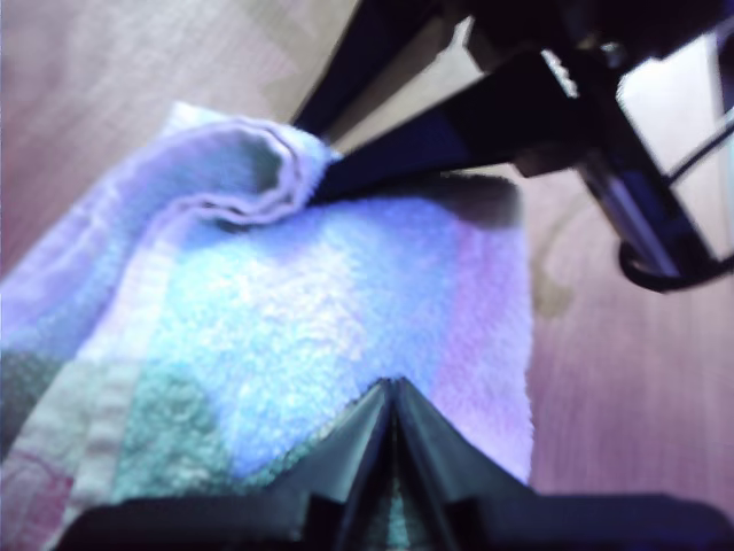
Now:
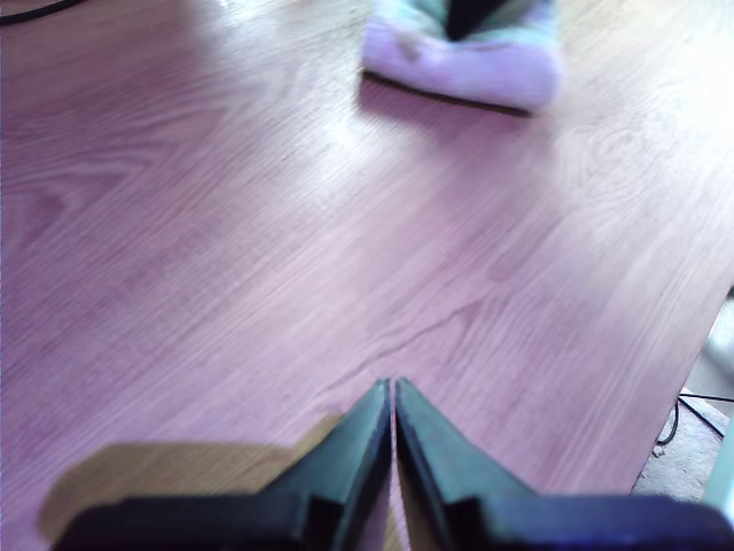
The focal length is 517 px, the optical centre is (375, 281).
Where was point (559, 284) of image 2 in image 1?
[601, 359]
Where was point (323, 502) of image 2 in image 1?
on the gripper
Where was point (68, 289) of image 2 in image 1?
out of view
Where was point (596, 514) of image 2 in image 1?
on the gripper
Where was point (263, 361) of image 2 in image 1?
out of view
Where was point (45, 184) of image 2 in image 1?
out of view
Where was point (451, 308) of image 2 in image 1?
hidden
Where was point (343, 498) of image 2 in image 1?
on the gripper
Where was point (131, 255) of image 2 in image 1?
out of view
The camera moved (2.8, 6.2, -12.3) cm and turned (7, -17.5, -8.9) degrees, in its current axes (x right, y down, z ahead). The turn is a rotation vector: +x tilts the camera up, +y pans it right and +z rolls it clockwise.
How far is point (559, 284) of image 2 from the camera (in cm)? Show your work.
Same point in image 1: (601, 359)
Lens distortion: small
Corrected for the turn = (601, 359) rotated by (-7, 17.5, 8.9) degrees = (813, 507)
Parallax in x = 813 - 559 = 254 px
Pixels from centre = 813 - 375 = 438 px
Depth = (focal length * move right - pixels from centre * move ahead) / parallax = (517 * 2.8 - 438 * (-12.3)) / 254 = (1447.6 - (-5387.4)) / 254 = 6835 / 254 = 26.9 cm
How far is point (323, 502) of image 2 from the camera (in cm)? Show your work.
Same point in image 1: it moves with the camera, so can't triangulate
Depth by eye: about 6.4 cm
